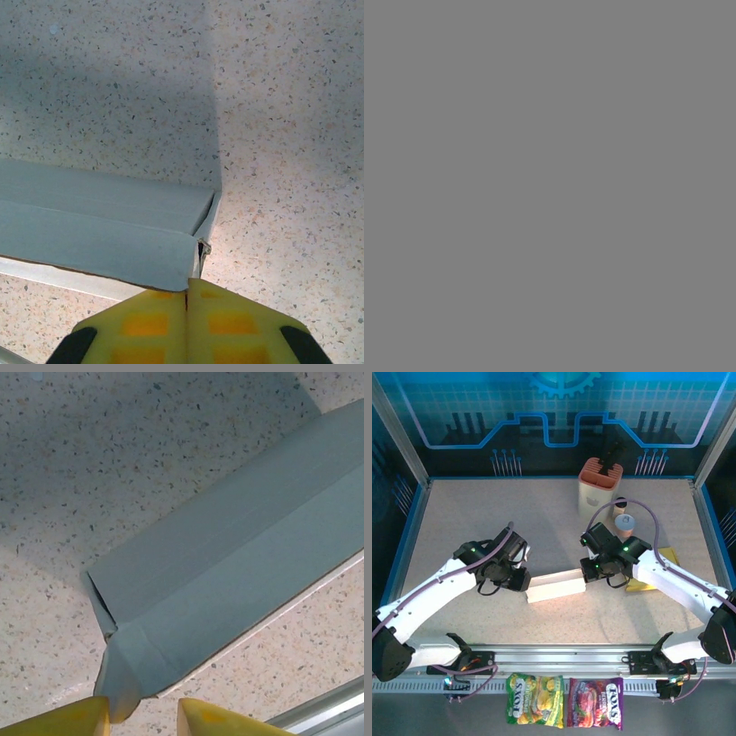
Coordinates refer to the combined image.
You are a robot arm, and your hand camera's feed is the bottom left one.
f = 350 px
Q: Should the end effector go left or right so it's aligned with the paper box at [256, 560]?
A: Going by the photo, right.
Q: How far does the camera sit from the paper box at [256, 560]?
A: Estimated at 117 millimeters.
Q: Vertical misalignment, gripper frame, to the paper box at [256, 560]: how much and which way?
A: Just 28 millimeters up.
